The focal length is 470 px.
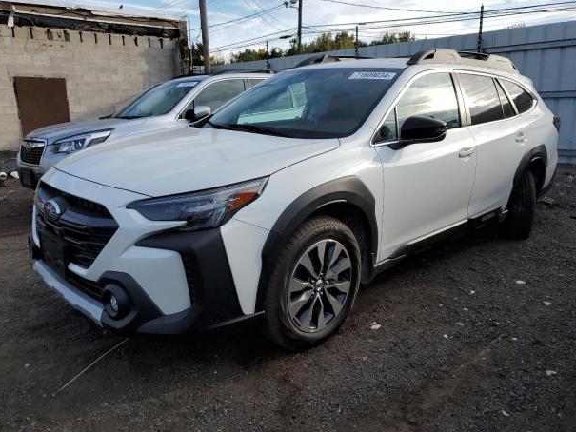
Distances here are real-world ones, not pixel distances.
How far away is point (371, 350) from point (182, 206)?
150 centimetres

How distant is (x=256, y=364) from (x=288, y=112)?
6.05 ft

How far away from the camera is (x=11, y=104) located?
1298 cm

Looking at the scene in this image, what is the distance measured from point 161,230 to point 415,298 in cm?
217

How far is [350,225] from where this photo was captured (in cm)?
303

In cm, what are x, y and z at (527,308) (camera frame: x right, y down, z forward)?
(176, 68, 346)

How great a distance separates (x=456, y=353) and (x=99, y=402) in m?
2.06

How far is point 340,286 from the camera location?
2.91 meters

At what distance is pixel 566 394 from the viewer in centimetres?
248

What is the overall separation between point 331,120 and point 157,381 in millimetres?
1975

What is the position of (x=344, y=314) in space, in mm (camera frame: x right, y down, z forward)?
(357, 625, 3013)

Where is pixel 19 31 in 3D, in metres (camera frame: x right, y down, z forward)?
(-7.26, -4.98, 12.88)

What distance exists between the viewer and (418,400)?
249 centimetres

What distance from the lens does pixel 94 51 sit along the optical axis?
46.5ft

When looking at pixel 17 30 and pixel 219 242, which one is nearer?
pixel 219 242

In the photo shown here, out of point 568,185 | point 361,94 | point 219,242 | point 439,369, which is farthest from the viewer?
point 568,185

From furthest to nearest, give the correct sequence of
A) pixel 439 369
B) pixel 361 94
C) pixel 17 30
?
pixel 17 30
pixel 361 94
pixel 439 369

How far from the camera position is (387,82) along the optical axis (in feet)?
11.0

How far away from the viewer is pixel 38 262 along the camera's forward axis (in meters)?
2.99

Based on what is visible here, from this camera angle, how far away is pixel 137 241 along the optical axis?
228 centimetres

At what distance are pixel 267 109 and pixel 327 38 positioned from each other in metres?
45.1

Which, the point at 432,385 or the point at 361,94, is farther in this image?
the point at 361,94

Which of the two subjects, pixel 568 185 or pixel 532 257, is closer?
pixel 532 257
